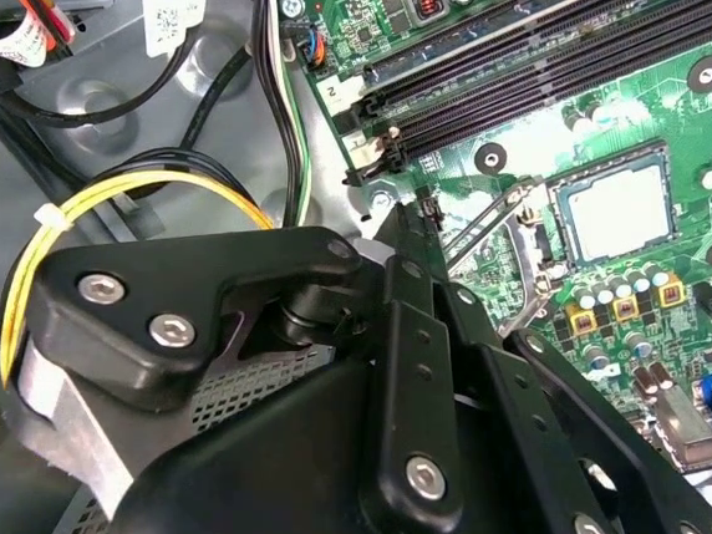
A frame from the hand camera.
Q: Determine whether the point at <441, 103> is positioned at a distance of less than 30 cm from the camera.
A: yes
Q: In three-dimensional space, how far apart are the point at <169, 269> and the cpu near <615, 209>?
A: About 16 cm.
Q: Which is farther out, the point at <352, 405> or the cpu near <615, 209>?
A: The cpu near <615, 209>.
Q: Which one is closer to the lens, the point at <25, 140> or the point at <459, 336>, in this image?
A: The closer one is the point at <459, 336>.
Q: As seen in the photo, which lies farther from the camera: the point at <381, 295> or the point at <169, 269>?
A: I'd go with the point at <381, 295>.
